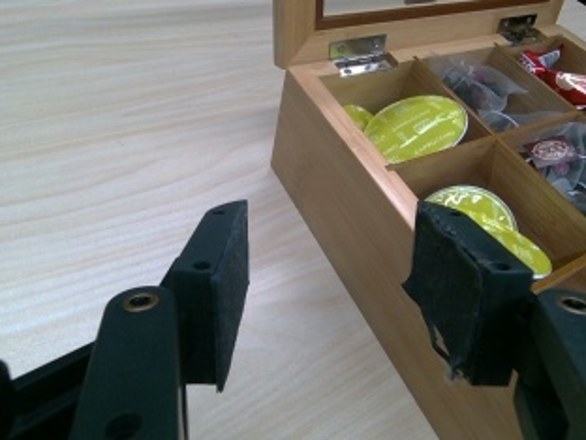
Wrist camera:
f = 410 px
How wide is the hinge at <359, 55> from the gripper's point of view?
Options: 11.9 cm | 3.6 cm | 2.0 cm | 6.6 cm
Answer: 2.0 cm
